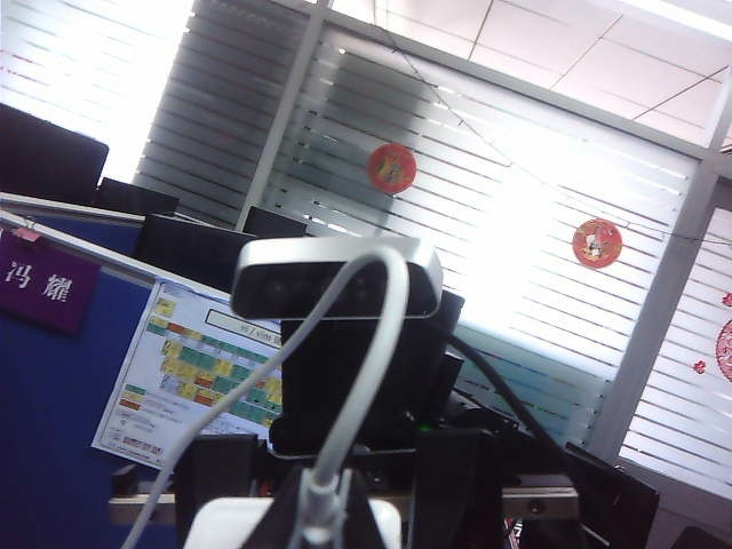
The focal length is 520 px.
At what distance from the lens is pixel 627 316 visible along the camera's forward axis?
1807 mm

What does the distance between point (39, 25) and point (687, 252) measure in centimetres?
243.3

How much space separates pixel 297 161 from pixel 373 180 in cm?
27.5

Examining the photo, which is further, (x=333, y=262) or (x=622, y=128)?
(x=622, y=128)

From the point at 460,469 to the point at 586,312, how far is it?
177.8 cm

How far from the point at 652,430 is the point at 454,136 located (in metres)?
1.229

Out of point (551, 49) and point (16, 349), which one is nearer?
point (16, 349)

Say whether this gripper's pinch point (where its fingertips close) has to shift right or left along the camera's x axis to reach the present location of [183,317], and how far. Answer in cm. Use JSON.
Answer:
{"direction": "left", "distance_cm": 20.5}

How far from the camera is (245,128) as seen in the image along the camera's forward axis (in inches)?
72.32

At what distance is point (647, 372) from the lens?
5.914ft

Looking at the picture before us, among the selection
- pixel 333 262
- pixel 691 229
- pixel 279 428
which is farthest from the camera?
pixel 691 229

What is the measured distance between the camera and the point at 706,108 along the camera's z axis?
5.968 ft

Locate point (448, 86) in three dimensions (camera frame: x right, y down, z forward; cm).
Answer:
(25.8, -66.9, 183.5)

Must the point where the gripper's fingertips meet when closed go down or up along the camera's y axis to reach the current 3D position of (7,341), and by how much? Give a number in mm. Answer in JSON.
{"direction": "down", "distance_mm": 34}

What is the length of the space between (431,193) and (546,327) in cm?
61.4

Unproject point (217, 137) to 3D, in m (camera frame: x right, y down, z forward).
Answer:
(-0.557, -0.487, 1.836)

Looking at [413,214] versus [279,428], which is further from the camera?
[413,214]

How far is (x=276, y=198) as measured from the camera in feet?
6.026

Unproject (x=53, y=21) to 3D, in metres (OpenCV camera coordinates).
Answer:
(-1.160, -0.917, 1.865)

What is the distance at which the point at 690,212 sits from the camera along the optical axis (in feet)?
5.923

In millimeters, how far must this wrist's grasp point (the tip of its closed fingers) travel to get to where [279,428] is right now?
121

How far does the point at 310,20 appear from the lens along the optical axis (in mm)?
1831

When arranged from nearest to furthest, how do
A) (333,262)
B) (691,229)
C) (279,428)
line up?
1. (333,262)
2. (279,428)
3. (691,229)

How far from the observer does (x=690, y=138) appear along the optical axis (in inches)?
71.47

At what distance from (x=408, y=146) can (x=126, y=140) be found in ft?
3.293

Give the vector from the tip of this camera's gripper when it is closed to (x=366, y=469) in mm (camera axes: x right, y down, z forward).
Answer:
(6, 36, 105)

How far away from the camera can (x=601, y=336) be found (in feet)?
5.923
